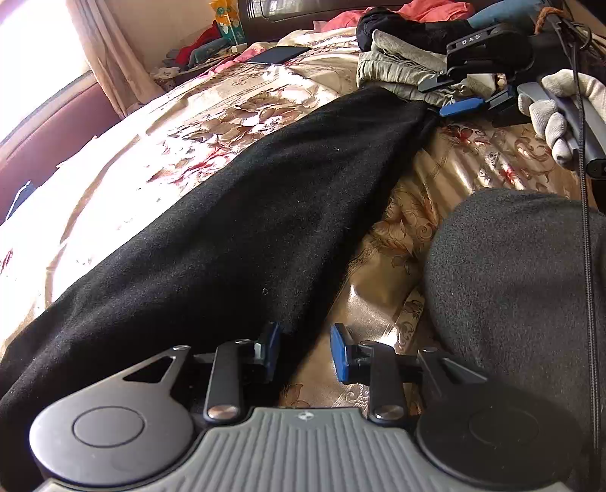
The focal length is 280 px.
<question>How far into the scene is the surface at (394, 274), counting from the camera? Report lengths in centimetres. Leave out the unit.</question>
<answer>19.0</answer>
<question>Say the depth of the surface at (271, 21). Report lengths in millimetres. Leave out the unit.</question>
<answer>1003</answer>
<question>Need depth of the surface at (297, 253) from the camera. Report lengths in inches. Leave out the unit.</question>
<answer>7.5</answer>
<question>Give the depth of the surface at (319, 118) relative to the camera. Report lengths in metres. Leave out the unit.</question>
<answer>0.292</answer>
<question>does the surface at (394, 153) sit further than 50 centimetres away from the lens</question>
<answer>No</answer>
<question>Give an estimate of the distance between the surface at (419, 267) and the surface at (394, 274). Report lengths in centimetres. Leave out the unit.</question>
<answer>2.6</answer>
